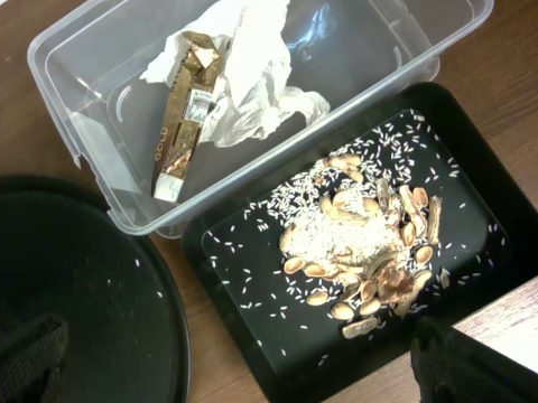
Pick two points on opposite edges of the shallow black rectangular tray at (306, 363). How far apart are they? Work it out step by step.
Physical span: about 27.4 cm
Edges: (226, 324), (500, 164)
Span in pixels = sqrt((500 - 226)^2 + (324 - 164)^2) = 317 px
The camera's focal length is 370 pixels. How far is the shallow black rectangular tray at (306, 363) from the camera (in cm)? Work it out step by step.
Distance from the camera = focal length * physical span / span in pixels = 370 * 27.4 / 317 = 32.0 cm
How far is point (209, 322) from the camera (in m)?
0.35
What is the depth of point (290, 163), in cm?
34.7
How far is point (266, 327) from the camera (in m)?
0.34
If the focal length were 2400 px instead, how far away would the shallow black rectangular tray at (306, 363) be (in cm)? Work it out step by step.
Distance from the camera = focal length * physical span / span in pixels = 2400 * 27.4 / 317 = 207.4 cm
